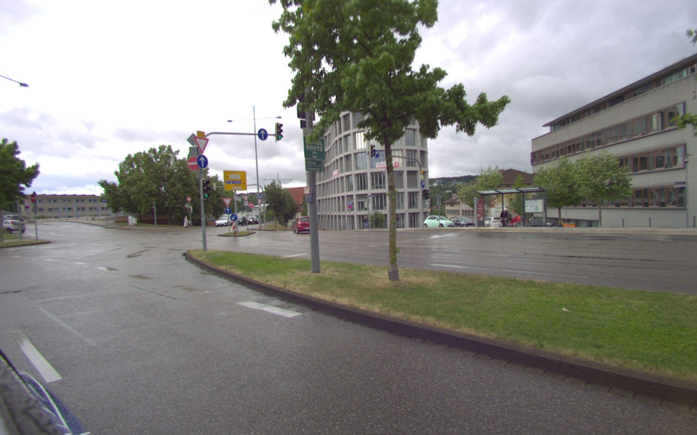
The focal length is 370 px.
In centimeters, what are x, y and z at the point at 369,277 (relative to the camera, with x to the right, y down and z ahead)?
(49, 135, 864)

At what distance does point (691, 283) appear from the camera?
7.89 metres

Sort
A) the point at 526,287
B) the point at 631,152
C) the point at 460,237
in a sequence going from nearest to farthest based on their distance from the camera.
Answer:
1. the point at 526,287
2. the point at 460,237
3. the point at 631,152

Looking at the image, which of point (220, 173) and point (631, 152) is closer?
point (220, 173)

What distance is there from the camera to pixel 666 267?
33.2 feet

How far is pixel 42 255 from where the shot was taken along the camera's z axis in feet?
59.9

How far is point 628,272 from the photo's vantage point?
932 centimetres

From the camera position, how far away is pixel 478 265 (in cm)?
1141

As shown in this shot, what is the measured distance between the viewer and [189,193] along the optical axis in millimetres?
59399

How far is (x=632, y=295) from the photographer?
245 inches

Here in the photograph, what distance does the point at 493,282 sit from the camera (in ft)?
25.8

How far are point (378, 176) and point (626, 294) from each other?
59.2 metres

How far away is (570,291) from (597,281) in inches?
89.5

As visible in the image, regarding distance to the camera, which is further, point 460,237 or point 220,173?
point 220,173

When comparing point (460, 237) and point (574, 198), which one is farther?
point (574, 198)

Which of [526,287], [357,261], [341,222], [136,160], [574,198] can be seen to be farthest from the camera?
[341,222]

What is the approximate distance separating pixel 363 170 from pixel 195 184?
2874 centimetres

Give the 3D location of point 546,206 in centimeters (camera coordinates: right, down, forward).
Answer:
(1396, -76, 2633)

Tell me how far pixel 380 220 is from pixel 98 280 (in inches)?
1848

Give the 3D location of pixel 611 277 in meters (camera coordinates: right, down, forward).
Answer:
(6.17, 1.38, 8.75)

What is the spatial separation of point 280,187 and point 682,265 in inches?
2028

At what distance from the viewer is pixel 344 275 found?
9.20 meters

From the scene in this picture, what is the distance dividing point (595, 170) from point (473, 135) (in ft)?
82.1
